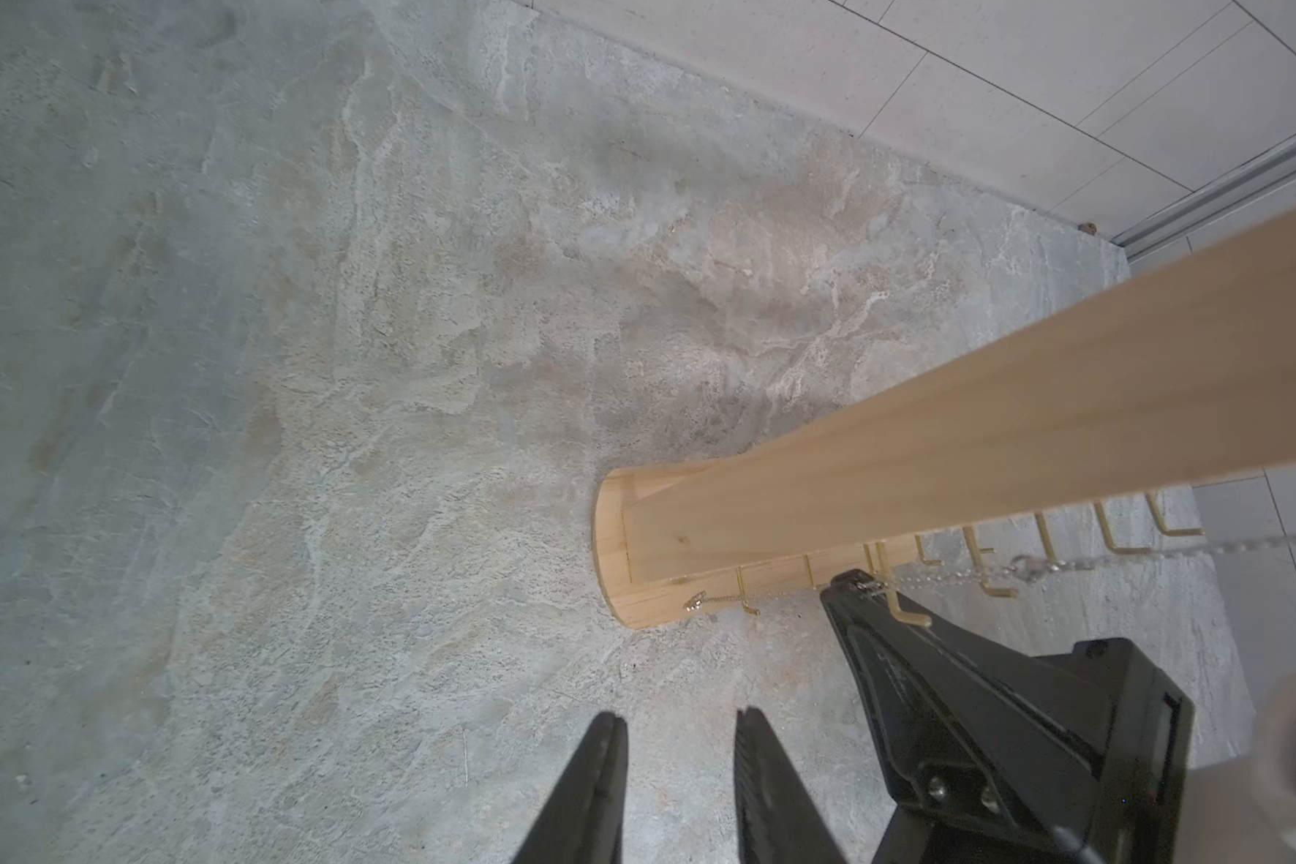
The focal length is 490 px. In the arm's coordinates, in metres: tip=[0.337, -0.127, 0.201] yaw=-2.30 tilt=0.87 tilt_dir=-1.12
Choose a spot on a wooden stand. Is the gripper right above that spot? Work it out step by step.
Wooden stand: at (1231, 362)
Going straight down, the gripper lands at: (539, 657)
Gap right in the image ≈ 0.041 m
Gap up in the image ≈ 0.046 m
Image right, in the arm's axes = (cos(yaw), sin(yaw)) = (cos(-2.30), sin(-2.30)) = (-0.666, -0.746)
Image up, in the arm's axes = (-sin(yaw), cos(yaw)) = (0.746, -0.666)
Move = gap right × image right + gap up × image up = 0.041 × (-0.666, -0.746) + 0.046 × (0.746, -0.666) = (0.007, -0.061) m
Target = tip + move = (0.337, -0.127) + (0.007, -0.061) = (0.344, -0.188) m
Distance to move = √(0.007² + (-0.061)²) = 0.061 m
Lined up (within 0.02 m)? 0.061 ≥ 0.02, so no
